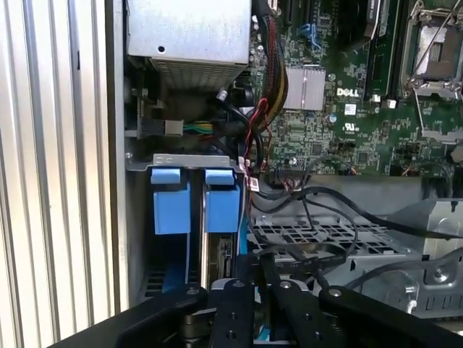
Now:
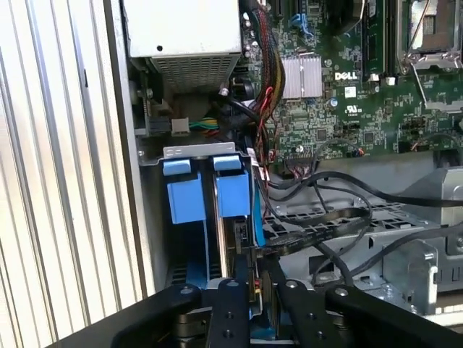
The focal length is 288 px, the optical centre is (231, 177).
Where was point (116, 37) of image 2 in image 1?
[114, 30]
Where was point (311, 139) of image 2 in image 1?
[305, 152]
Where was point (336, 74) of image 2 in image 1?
[339, 89]
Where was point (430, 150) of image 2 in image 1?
[420, 176]
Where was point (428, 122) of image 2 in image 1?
[422, 148]
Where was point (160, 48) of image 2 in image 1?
[161, 49]
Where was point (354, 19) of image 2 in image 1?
[365, 39]
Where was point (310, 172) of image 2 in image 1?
[301, 185]
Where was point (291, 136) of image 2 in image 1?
[286, 147]
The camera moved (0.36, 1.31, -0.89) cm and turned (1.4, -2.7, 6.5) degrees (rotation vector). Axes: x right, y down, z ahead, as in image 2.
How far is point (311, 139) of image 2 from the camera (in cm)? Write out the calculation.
Match in image 1: (305, 152)
Lens distortion: small
With the camera's turn undone = (305, 152) rotated by (-1.4, 2.7, -6.5) degrees = (316, 150)
Disparity in y = 150 - 139 = 11 px
Pixels from centre = 150 - 177 = -27 px
Depth = (focal length * move down - pixels from centre * move ahead) / disparity = (288 * 1.31 - (-27) * (-0.89)) / 11 = (377.28 - 24.03) / 11 = 353.25 / 11 = 32.1 cm
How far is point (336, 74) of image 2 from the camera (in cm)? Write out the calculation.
Match in image 1: (339, 89)
Lens distortion: small
With the camera's turn undone = (339, 89) rotated by (-1.4, 2.7, -6.5) degrees = (343, 83)
Disparity in y = 83 - 74 = 9 px, too small to triangulate
Depth ≈ 31.8 cm
